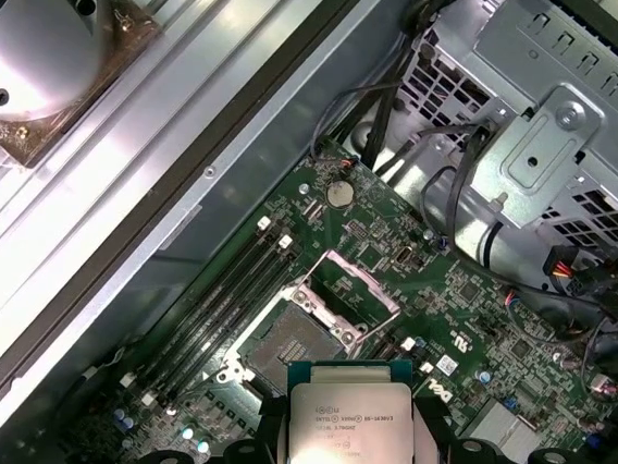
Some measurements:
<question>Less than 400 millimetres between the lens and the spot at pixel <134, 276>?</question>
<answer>yes</answer>
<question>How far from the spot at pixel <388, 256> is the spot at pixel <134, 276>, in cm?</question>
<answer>roughly 19.7 centimetres</answer>
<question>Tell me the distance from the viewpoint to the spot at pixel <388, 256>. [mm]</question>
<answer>That's 325 millimetres.</answer>
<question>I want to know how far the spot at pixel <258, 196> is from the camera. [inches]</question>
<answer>Roughly 12.4 inches.</answer>
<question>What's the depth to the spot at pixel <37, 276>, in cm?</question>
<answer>Roughly 35.1 centimetres from the viewpoint.</answer>
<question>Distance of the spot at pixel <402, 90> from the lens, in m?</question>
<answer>Its depth is about 0.332 metres.</answer>
